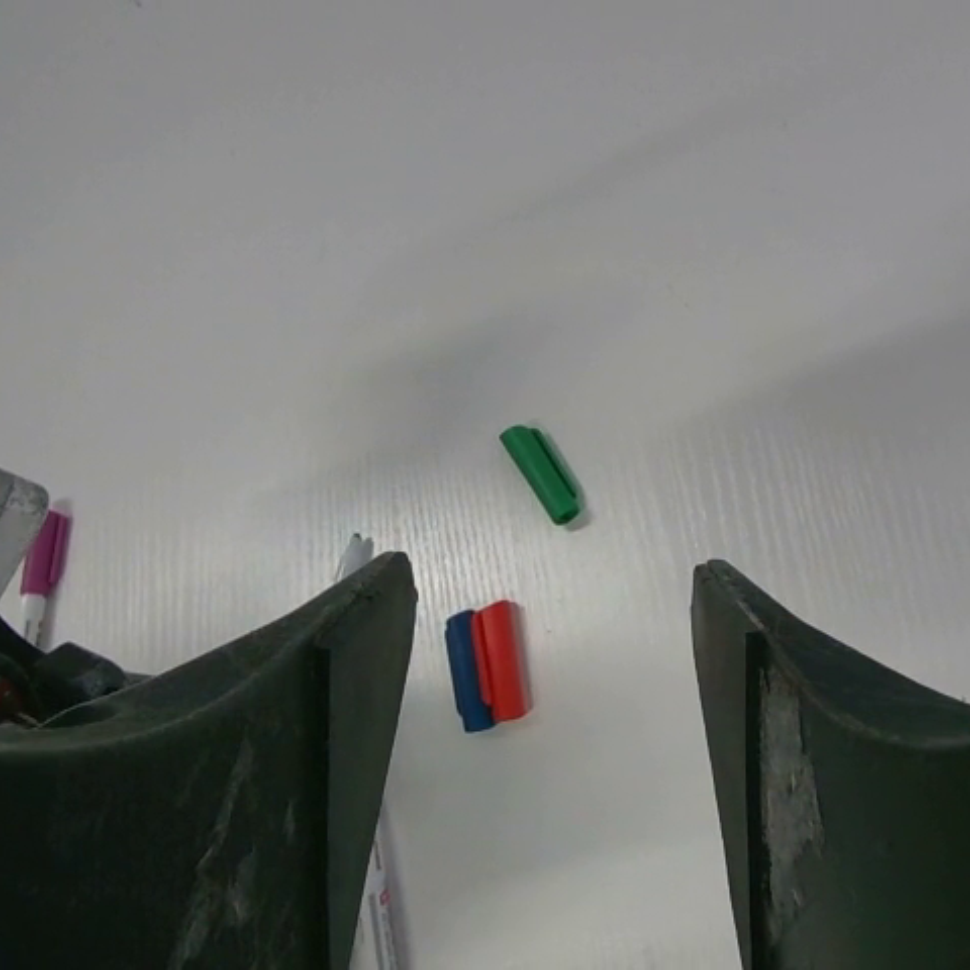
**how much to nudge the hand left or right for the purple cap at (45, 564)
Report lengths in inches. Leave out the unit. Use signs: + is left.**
9.6

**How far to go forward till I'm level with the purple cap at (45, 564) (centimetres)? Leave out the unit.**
11.5

